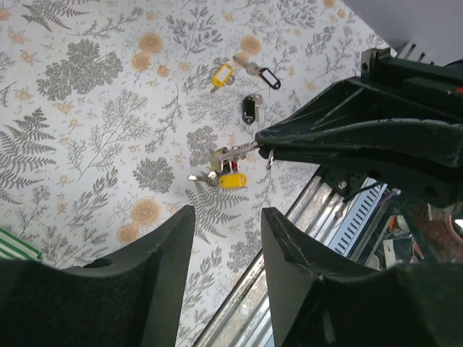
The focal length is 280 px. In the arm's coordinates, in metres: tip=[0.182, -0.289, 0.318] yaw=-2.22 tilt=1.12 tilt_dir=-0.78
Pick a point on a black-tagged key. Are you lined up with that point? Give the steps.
Black-tagged key: at (269, 79)
Going straight down, the gripper lands at: (175, 232)
Gap right in the image ≈ 0.155 m
Gap up in the image ≈ 0.278 m
Image right, in the arm's axes = (cos(yaw), sin(yaw)) = (cos(-2.22), sin(-2.22)) = (-0.605, -0.797)
Image up, in the arm's axes = (-sin(yaw), cos(yaw)) = (0.797, -0.605)
Move = gap right × image right + gap up × image up = 0.155 × (-0.605, -0.797) + 0.278 × (0.797, -0.605) = (0.128, -0.292) m
Target = tip + move = (0.182, -0.289) + (0.128, -0.292) = (0.310, -0.581) m
Length of the move = √(0.128² + (-0.292)²) = 0.319 m
Lined up (within 0.02 m)? 0.319 ≥ 0.02, so no
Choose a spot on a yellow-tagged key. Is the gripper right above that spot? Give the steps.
Yellow-tagged key: at (222, 76)
Going straight down, the gripper lands at: (175, 232)
Gap right in the image ≈ 0.066 m
Gap up in the image ≈ 0.270 m
Image right, in the arm's axes = (cos(yaw), sin(yaw)) = (cos(-2.22), sin(-2.22)) = (-0.605, -0.797)
Image up, in the arm's axes = (-sin(yaw), cos(yaw)) = (0.797, -0.605)
Move = gap right × image right + gap up × image up = 0.066 × (-0.605, -0.797) + 0.270 × (0.797, -0.605) = (0.175, -0.216) m
Target = tip + move = (0.182, -0.289) + (0.175, -0.216) = (0.357, -0.505) m
Length of the move = √(0.175² + (-0.216)²) = 0.278 m
Lined up (within 0.02 m)? 0.278 ≥ 0.02, so no
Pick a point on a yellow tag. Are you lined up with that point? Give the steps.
Yellow tag: at (233, 180)
Going straight down, the gripper lands at: (175, 232)
Gap right in the image ≈ 0.089 m
Gap up in the image ≈ 0.085 m
Image right, in the arm's axes = (cos(yaw), sin(yaw)) = (cos(-2.22), sin(-2.22)) = (-0.605, -0.797)
Image up, in the arm's axes = (-sin(yaw), cos(yaw)) = (0.797, -0.605)
Move = gap right × image right + gap up × image up = 0.089 × (-0.605, -0.797) + 0.085 × (0.797, -0.605) = (0.014, -0.122) m
Target = tip + move = (0.182, -0.289) + (0.014, -0.122) = (0.196, -0.411) m
Length of the move = √(0.014² + (-0.122)²) = 0.123 m
Lined up (within 0.02 m)? 0.123 ≥ 0.02, so no
